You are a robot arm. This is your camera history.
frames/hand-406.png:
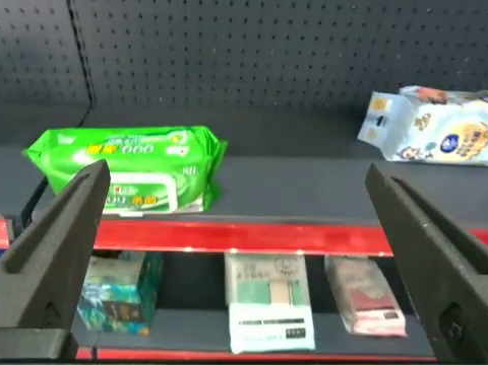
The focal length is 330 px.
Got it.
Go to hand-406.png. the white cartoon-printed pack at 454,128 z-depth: 502 millimetres
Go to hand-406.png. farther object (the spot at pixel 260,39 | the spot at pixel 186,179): the spot at pixel 260,39
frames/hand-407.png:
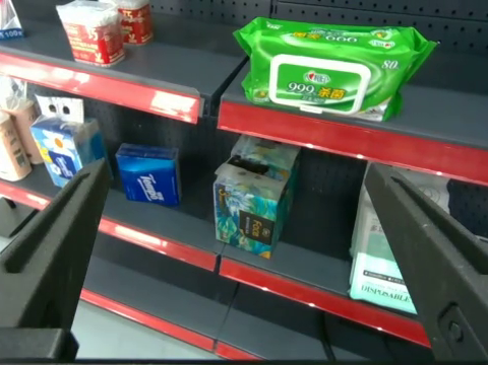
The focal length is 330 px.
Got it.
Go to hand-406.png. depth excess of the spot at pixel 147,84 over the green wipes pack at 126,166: 264 millimetres
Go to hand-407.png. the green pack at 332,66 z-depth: 396 millimetres
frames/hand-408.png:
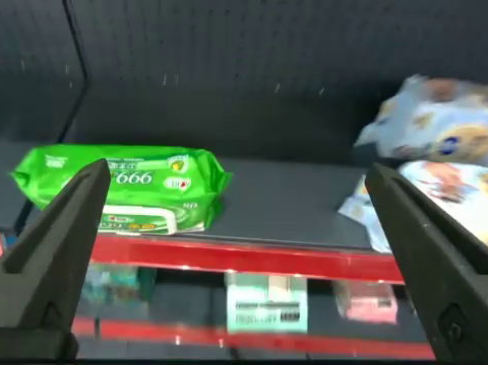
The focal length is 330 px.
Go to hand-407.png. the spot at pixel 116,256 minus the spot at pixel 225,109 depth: 713 millimetres
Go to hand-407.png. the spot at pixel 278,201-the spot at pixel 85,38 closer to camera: the spot at pixel 85,38
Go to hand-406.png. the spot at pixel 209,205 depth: 439 millimetres
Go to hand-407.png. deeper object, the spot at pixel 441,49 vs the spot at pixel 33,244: the spot at pixel 441,49
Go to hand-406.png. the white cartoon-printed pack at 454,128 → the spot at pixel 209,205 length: 362 millimetres
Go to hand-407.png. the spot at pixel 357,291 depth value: 672 millimetres
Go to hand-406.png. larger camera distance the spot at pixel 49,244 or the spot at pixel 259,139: the spot at pixel 259,139
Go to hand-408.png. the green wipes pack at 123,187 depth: 323 millimetres
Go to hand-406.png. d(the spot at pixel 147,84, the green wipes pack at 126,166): 317 millimetres
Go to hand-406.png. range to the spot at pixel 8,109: 590 millimetres
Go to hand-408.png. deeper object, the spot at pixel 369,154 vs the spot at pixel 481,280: the spot at pixel 369,154
